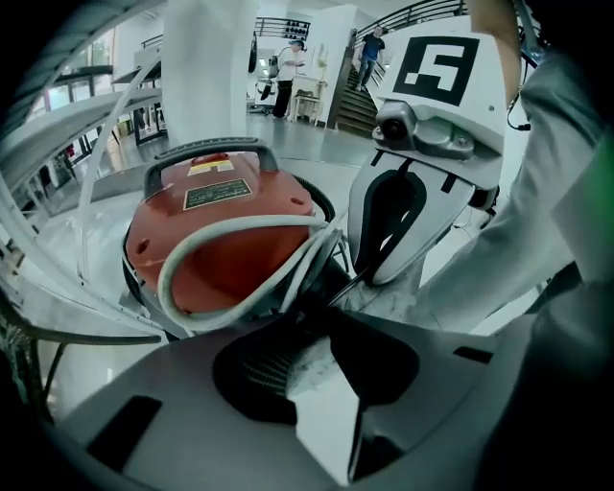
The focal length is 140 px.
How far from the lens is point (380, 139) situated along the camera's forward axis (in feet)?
0.333

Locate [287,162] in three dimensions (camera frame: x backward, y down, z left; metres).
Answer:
(-0.577, -0.355, 0.097)

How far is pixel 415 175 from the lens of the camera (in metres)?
0.089

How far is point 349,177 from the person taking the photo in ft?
1.910

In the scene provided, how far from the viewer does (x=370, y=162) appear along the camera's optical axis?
11.7 cm

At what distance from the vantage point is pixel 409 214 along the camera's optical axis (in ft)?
0.306

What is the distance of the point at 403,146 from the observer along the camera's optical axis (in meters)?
0.089

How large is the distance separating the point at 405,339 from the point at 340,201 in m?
0.439

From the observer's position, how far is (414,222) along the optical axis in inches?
3.49

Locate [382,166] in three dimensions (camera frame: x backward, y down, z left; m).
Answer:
(-0.108, -0.067, -0.062)

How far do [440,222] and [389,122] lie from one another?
80 mm

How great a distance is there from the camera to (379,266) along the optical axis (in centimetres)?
10.5

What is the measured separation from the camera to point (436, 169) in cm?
7.7

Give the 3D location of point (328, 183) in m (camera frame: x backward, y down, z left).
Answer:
(-0.513, -0.225, -0.070)

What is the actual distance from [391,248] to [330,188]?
44.1 cm
